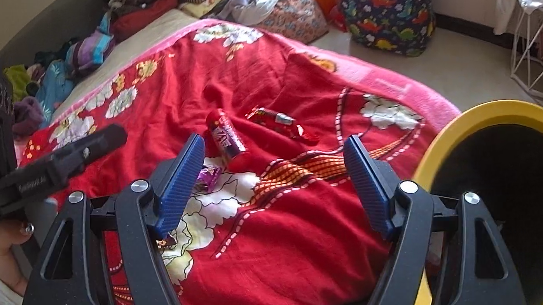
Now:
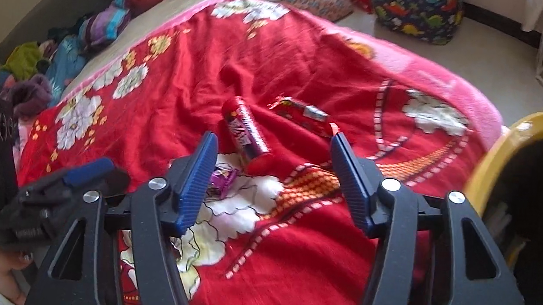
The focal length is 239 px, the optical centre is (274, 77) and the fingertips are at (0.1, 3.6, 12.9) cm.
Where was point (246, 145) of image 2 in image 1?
[227, 146]
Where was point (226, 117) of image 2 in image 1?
[210, 127]
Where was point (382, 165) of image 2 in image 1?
[342, 157]
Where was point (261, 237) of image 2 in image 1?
[243, 220]
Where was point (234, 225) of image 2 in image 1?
[220, 212]
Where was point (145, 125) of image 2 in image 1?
[139, 139]
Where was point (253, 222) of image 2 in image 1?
[236, 208]
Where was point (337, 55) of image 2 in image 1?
[302, 71]
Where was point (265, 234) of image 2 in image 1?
[246, 217]
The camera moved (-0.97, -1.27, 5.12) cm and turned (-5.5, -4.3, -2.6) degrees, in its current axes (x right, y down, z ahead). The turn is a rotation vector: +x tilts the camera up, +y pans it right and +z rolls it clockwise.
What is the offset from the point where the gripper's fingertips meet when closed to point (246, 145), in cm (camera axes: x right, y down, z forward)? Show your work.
Same point in image 1: (227, 146)
Lens distortion: too large to triangulate
Estimated depth ~ 22.0 cm
Right of the camera ~ -2.7 cm
Down from the camera ~ 6.4 cm
Offset = (right, down, depth) - fingertips = (-2.7, 6.4, 22.0) - (0.1, 3.6, 12.9) = (-2.8, 2.8, 9.1) cm
If I closed now, would that point be between the fingertips? no
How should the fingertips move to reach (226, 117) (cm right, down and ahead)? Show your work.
Same point in image 1: (210, 127)
Lens distortion: too large to triangulate
Estimated depth ~ 26.2 cm
Right of the camera = (x - centre x) * depth / focal length = (226 - 274) * 26.2 / 239 = -5.3 cm
Down from the camera = (y - centre y) * depth / focal length = (117 - 77) * 26.2 / 239 = 4.4 cm
Offset = (right, down, depth) - fingertips = (-5.3, 4.4, 26.2) - (0.1, 3.6, 12.9) = (-5.4, 0.8, 13.3) cm
If I closed now, would that point be between the fingertips? no
